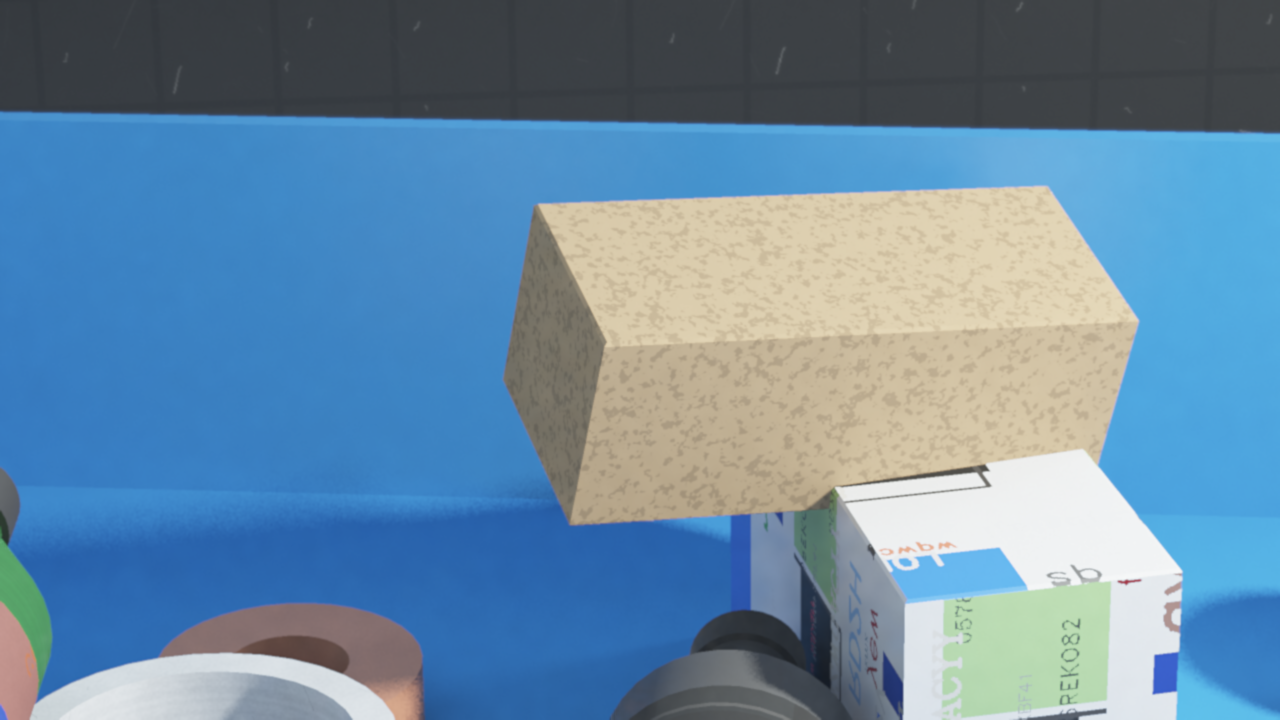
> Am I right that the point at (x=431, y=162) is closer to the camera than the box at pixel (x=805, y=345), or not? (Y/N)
N
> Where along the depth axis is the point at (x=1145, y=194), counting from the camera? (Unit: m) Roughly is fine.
I'd say 1.13 metres.
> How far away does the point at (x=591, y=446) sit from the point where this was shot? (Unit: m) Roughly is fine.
Around 0.94 metres.
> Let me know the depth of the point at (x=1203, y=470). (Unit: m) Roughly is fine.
Somewhere near 1.16 metres.
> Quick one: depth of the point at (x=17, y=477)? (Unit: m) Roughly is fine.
It's about 1.20 metres away.
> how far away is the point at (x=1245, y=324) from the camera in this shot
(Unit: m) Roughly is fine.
1.14 metres, roughly.
